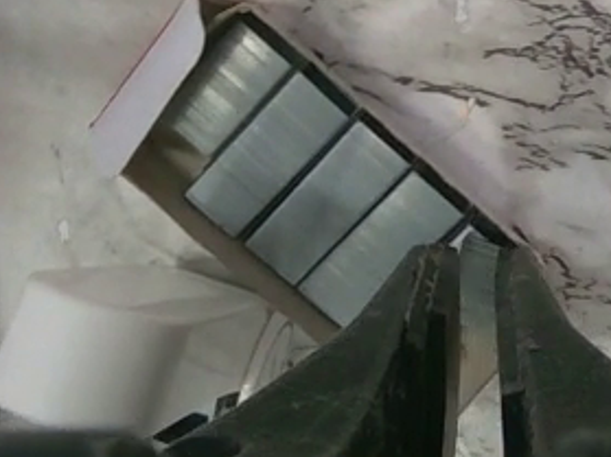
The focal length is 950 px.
Operator: Along the camera's depth axis, how much farther is point (191, 47) than point (338, 355)? Answer in centimeters. Roughly is fine. Answer in a sentence.
Robot: In this image, point (191, 47) is behind point (338, 355) by roughly 6 cm.
Operator: Okay, point (395, 154) versus point (14, 296): which one's closer to the camera? Answer in a sentence.
Robot: For point (395, 154) versus point (14, 296), closer to the camera is point (395, 154).
Operator: What depth does the camera see point (574, 141) at? Answer in centimeters. Roughly is fine. Tell me briefly.
Robot: Point (574, 141) has a depth from the camera of 16 cm.
